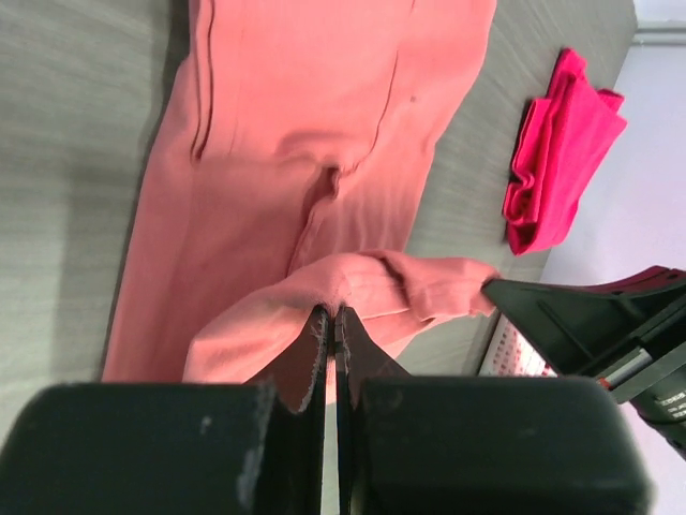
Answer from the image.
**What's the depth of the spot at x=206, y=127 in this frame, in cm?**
18.4 centimetres

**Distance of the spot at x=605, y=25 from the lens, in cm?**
54.2 centimetres

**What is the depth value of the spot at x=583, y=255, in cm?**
72.8 centimetres

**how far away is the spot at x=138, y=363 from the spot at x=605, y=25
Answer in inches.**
26.0 inches

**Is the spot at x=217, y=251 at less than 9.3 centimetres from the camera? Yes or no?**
no

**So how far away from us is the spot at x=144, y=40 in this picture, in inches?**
6.5 inches

